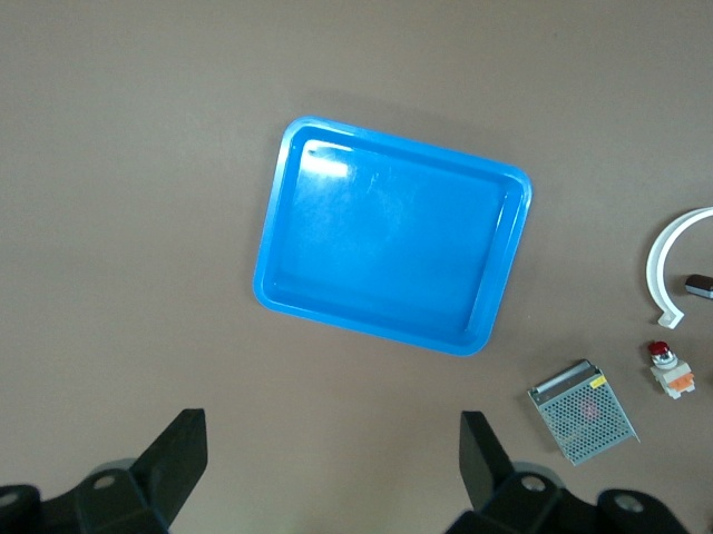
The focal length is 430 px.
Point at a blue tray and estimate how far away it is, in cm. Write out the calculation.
Location: (392, 233)
Edges: (267, 207), (510, 266)
Size in the image = √((510 - 267)² + (266 - 207)²) = 250 px
Physical size ≈ 33.4 cm
Depth = focal length · physical size / size in the image = 430 · 33.4 / 250 = 57.4 cm
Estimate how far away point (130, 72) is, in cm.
57.4
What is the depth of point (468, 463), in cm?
13.8
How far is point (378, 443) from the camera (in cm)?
65.9
